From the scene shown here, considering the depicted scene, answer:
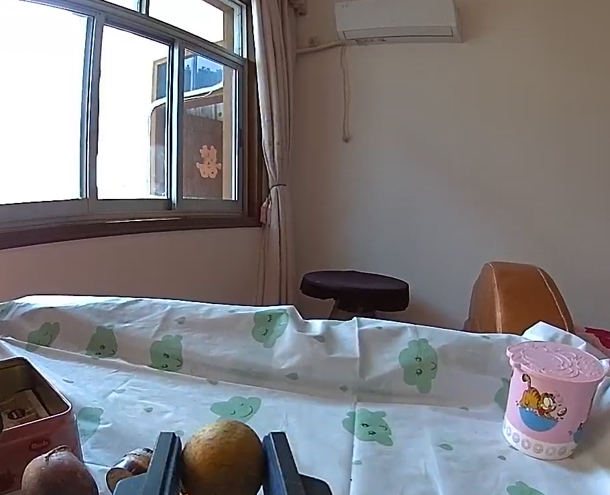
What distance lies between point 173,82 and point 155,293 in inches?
42.98

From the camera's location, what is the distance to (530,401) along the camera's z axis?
30.7 centimetres

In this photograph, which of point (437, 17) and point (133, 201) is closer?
point (133, 201)

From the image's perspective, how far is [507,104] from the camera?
219.6 cm

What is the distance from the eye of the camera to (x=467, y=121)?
2.31 metres

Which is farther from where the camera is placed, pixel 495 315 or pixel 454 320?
pixel 454 320

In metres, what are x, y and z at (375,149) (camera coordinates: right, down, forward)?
(0.465, -0.637, 2.574)

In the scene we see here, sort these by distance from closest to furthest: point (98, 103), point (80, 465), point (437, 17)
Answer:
point (80, 465) → point (98, 103) → point (437, 17)

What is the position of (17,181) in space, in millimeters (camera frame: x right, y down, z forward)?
(-1016, -300, 1230)

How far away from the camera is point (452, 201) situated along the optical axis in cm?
238.5

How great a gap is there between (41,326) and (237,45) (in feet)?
8.04

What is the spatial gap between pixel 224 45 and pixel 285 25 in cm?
43.7

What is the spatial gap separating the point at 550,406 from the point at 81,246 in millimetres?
1553

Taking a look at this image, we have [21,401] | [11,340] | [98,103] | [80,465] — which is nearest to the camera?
[80,465]

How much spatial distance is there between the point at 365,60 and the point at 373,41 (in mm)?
154

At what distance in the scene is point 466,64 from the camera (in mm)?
2283

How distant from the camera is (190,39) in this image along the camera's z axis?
1971 millimetres

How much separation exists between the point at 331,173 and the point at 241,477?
105.01 inches

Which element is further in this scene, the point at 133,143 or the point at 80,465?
the point at 133,143

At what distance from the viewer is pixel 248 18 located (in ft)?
7.95

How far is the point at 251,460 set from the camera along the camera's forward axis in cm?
9.8

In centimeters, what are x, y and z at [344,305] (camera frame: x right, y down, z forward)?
(21.1, 29.6, 215.0)

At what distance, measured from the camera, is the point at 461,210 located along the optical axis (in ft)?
7.76
